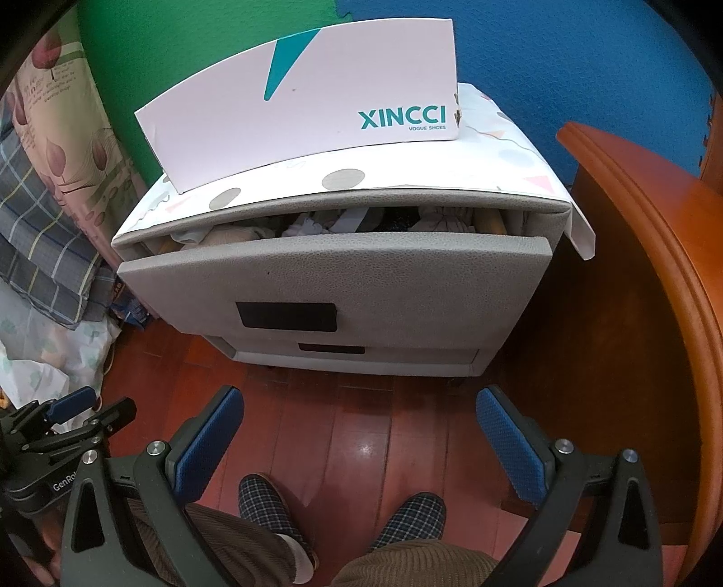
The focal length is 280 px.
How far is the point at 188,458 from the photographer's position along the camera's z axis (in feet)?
0.193

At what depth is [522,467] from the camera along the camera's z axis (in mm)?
64

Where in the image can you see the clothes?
(316,224)
